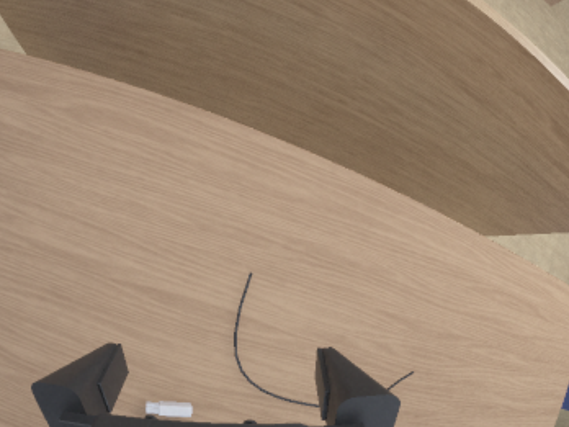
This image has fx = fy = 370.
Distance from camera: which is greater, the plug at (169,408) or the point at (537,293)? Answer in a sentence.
Comparing how far the plug at (169,408) and the point at (537,293) are from the camera, the farther is the point at (537,293).
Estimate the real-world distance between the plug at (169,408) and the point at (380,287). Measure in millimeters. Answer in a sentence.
The direct distance between the plug at (169,408) and the point at (380,287) works out to 301mm.
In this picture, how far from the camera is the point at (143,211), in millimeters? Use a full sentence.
The distance between the camera and the point at (143,211) comes out to 392mm.
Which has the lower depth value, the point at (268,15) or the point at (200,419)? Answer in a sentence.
Of the point at (268,15) and the point at (200,419), nearest the camera position is the point at (200,419).
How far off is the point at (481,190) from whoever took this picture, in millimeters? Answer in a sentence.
The z-distance from the camera to the point at (481,190) is 761mm.
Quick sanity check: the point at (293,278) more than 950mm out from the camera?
No
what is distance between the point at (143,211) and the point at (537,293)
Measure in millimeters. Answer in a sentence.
Taking depth into account, the point at (143,211) and the point at (537,293) are 659mm apart.
